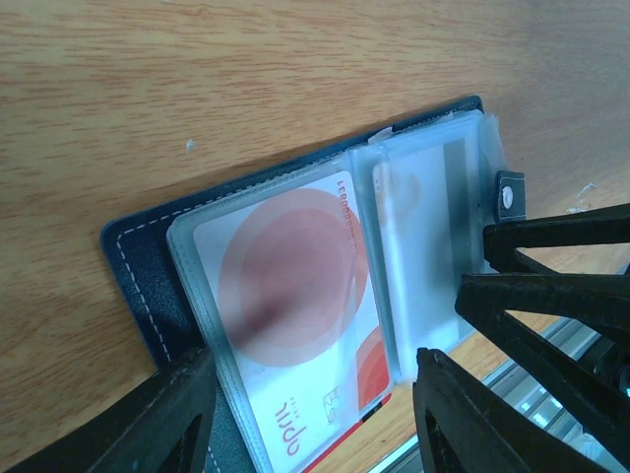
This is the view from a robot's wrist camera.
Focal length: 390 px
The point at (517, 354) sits 12.9 cm from the camera.
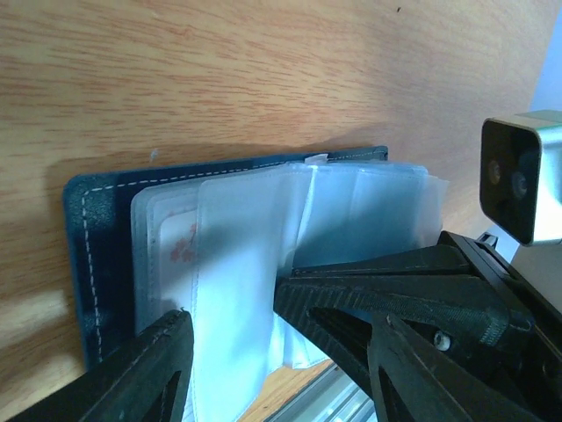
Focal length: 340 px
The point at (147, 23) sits 8.3 cm from the camera.
